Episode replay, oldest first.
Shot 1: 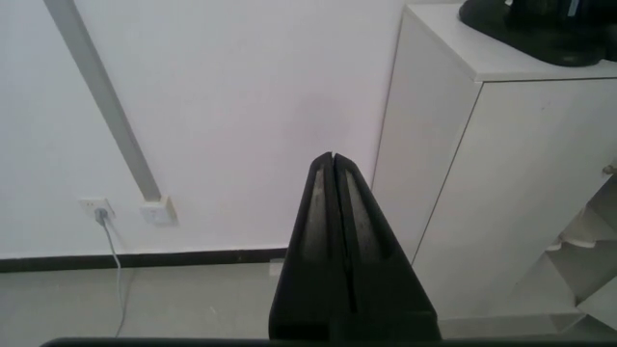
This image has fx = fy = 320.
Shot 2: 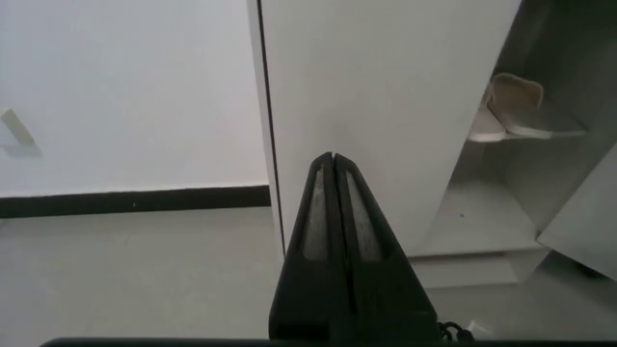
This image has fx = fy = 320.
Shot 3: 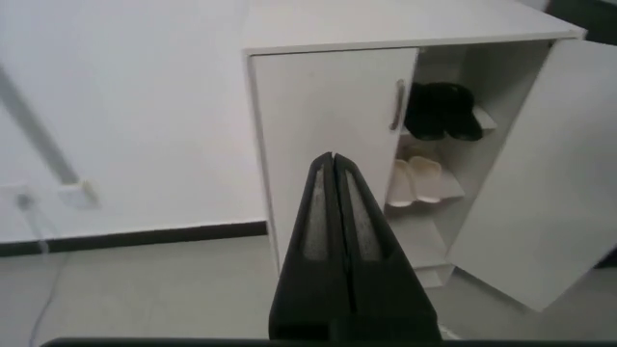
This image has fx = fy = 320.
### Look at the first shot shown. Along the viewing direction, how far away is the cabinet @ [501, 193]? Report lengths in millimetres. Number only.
445

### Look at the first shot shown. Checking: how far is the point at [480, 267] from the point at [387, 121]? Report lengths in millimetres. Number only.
331

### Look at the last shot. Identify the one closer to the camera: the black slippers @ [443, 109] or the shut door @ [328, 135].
shut door

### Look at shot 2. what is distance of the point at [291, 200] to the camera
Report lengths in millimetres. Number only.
433

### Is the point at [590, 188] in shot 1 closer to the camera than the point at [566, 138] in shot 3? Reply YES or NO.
YES

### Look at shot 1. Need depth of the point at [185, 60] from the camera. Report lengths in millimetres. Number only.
583

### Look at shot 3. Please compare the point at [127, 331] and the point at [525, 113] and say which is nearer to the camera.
point at [525, 113]

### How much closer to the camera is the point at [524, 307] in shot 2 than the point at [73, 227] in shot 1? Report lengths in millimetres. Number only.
250

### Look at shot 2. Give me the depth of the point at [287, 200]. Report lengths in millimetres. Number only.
433

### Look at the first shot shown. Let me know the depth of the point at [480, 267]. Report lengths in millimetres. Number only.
591

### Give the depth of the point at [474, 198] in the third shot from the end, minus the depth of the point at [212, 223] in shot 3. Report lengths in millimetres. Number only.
-623

